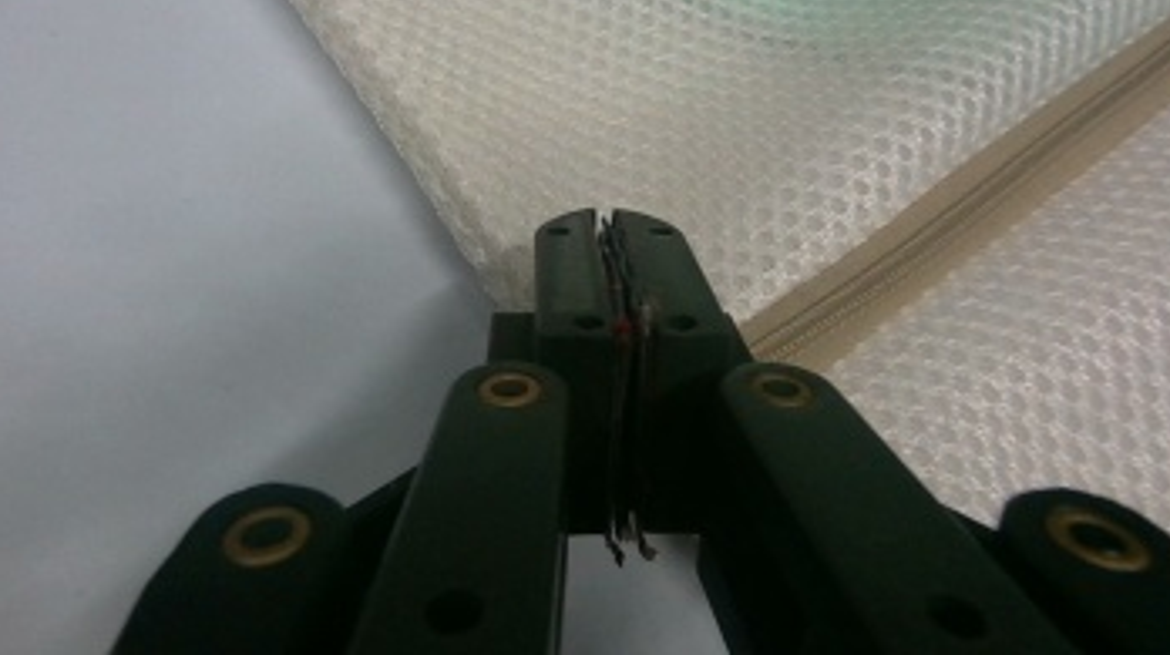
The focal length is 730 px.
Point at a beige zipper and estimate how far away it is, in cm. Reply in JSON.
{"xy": [835, 310], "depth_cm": 10.3}
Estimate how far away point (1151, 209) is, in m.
0.124
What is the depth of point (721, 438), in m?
0.069
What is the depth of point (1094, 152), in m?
0.130
